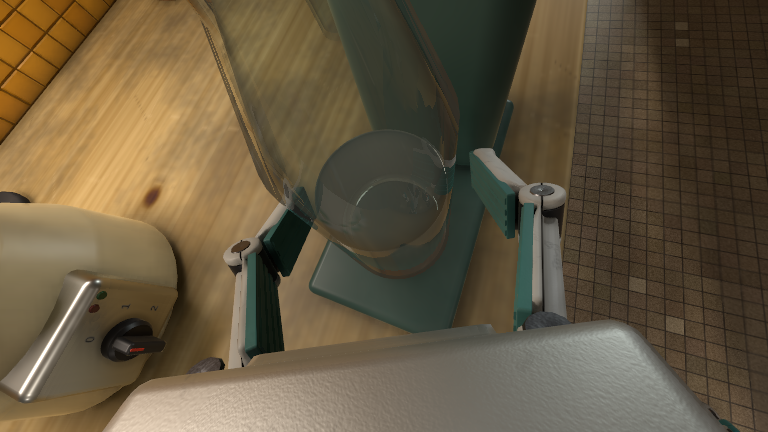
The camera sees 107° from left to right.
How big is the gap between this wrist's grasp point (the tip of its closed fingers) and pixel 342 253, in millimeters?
88

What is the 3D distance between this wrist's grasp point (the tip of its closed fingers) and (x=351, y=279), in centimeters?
9.0

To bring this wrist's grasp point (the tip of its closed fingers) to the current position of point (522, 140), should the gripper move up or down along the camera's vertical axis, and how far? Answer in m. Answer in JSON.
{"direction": "up", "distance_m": 0.057}

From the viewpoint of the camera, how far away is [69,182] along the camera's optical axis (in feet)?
1.161

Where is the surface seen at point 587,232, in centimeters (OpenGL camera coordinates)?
(76.2, -6.2, -107.4)

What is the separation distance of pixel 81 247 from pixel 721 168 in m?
1.723

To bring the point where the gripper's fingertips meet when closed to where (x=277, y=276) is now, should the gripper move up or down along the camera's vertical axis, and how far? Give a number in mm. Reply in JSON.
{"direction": "down", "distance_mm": 43}

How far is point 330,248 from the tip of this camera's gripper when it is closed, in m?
0.094

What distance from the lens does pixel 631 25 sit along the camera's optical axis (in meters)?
1.365

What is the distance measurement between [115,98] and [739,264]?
5.520 ft

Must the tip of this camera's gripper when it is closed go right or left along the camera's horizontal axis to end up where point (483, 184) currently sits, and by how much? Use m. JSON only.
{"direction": "right", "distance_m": 0.050}

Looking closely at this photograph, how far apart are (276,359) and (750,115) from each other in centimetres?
184.5

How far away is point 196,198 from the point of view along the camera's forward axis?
309mm

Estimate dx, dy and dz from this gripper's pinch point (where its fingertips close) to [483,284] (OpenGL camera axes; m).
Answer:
(0.076, -0.066, -0.054)

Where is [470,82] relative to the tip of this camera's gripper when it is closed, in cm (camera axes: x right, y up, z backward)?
(4.4, 5.9, 1.9)

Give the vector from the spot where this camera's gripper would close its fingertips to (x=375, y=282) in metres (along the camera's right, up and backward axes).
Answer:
(-0.009, -0.065, -0.054)

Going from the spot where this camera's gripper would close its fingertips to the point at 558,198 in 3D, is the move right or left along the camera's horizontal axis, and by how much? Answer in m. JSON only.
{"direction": "right", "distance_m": 0.064}

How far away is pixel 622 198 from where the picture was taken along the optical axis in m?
1.094

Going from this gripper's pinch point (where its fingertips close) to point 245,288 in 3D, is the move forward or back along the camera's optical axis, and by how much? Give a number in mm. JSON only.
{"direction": "back", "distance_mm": 66}

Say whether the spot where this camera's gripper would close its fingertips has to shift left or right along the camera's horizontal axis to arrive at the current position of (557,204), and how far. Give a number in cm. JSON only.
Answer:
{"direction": "right", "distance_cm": 6.4}
